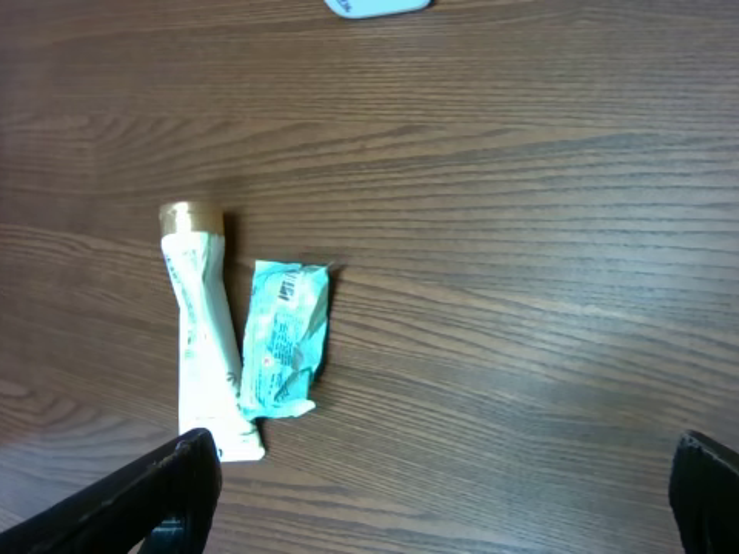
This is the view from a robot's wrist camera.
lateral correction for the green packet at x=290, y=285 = 114 millimeters to the left.
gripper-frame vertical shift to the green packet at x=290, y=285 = 89 millimeters down.
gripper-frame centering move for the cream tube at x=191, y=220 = 202 millimeters to the left, 55 millimeters down.
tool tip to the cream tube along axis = 306 millimeters.
